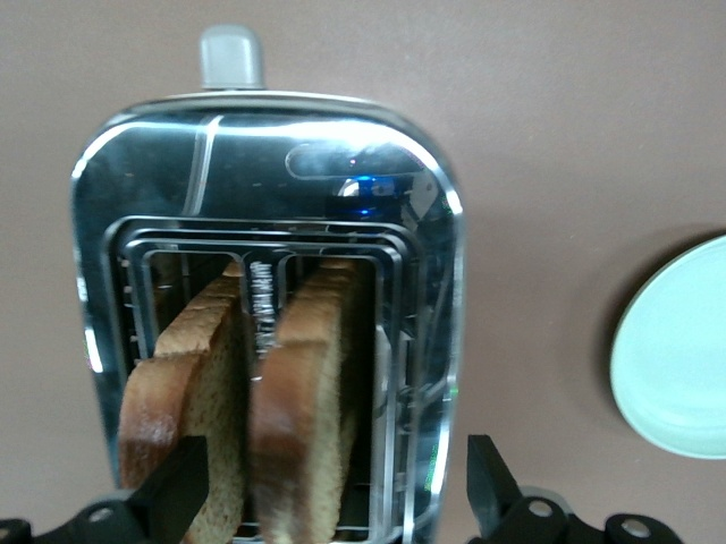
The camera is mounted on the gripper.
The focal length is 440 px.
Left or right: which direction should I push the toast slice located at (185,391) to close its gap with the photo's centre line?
Right.

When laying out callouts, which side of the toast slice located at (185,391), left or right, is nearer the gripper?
Right.

